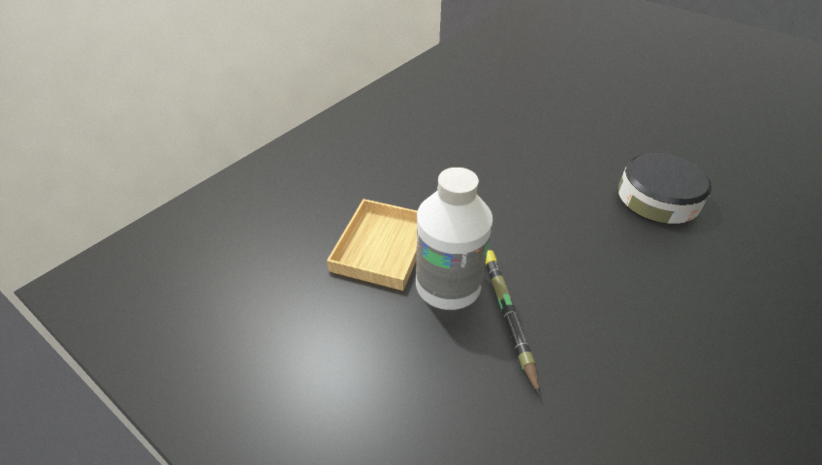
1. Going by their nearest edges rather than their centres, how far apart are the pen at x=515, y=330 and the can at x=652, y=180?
Approx. 16.6 cm
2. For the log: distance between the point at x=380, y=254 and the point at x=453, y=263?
Approx. 10.8 cm
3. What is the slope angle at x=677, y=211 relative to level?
Approx. 90 degrees
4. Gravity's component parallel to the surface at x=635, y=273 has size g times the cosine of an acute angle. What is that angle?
Approx. 90 degrees
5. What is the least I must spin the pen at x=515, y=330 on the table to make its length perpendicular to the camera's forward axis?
Approx. 81 degrees
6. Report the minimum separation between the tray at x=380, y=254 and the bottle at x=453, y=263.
Approx. 0.6 cm
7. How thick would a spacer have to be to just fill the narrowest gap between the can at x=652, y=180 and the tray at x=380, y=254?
Approx. 21.0 cm
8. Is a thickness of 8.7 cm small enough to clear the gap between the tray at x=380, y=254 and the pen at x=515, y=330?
No
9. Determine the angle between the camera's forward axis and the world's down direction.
Approx. 45 degrees
